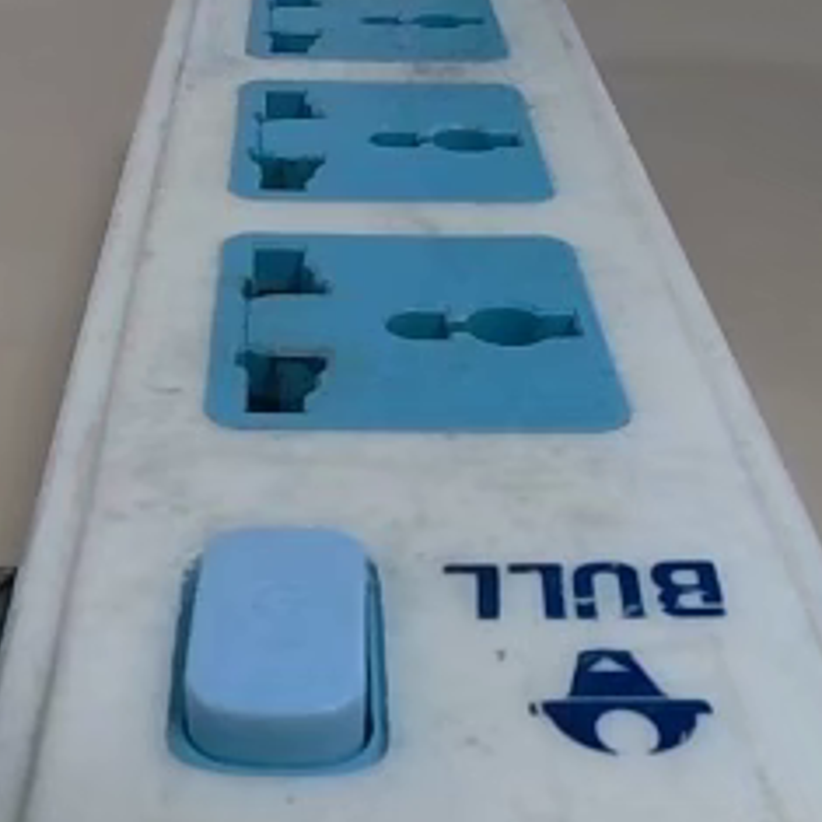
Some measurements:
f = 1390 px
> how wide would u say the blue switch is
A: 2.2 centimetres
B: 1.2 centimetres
B
